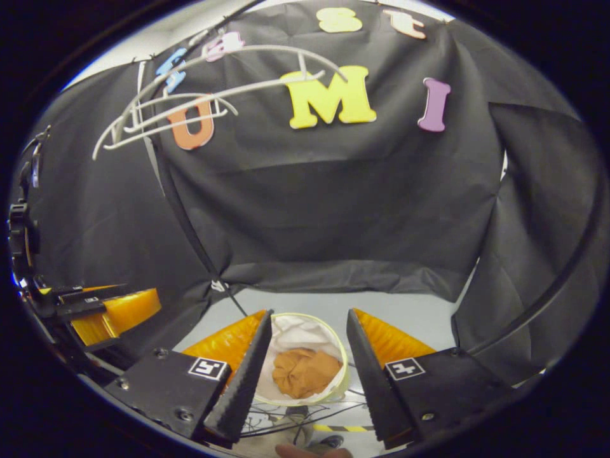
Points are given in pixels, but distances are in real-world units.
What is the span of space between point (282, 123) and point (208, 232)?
840 millimetres

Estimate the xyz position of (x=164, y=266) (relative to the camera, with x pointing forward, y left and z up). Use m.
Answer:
(1.048, 0.886, -0.258)

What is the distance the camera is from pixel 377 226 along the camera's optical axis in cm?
100.6

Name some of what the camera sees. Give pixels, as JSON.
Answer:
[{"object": "hamper", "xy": [339, 356]}]

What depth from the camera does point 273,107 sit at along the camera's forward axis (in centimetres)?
69.9

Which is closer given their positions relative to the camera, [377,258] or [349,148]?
[349,148]

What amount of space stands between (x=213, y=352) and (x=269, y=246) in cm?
112.7

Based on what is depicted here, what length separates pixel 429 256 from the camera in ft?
3.38

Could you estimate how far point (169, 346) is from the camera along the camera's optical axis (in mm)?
923

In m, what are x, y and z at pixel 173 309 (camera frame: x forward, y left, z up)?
(1.051, 0.876, -0.596)

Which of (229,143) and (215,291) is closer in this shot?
(229,143)

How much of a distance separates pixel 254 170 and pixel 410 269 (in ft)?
3.56

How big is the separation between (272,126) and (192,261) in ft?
3.19

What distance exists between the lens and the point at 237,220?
43.54 inches

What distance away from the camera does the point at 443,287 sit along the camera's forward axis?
3.259ft

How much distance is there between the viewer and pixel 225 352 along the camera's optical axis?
88 millimetres

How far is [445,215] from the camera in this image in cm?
88.0

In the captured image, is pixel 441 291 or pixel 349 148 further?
pixel 441 291
